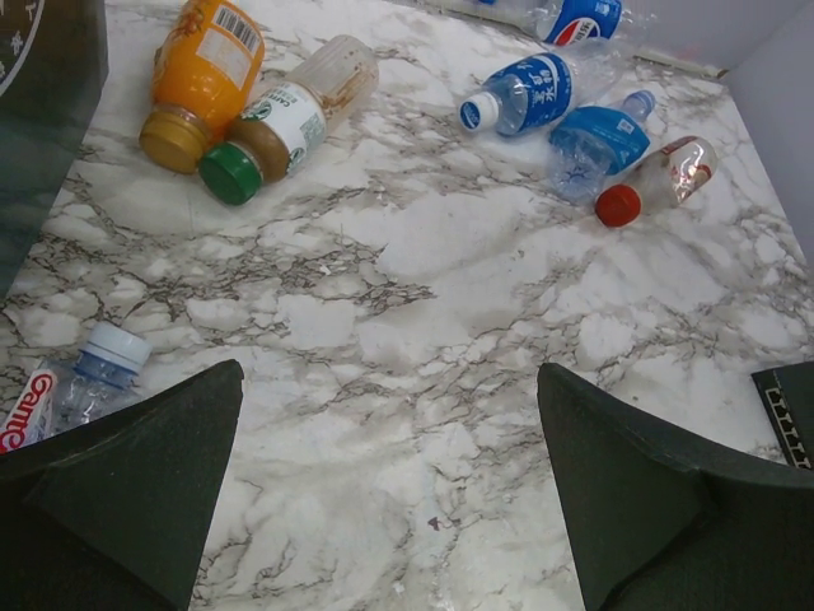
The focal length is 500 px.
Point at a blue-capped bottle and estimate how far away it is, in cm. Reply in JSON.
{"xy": [598, 140], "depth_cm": 48.3}
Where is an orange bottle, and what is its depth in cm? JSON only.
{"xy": [210, 56], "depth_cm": 33.2}
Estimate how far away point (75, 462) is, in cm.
7.7
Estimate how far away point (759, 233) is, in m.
0.62
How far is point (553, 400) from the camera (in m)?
0.13
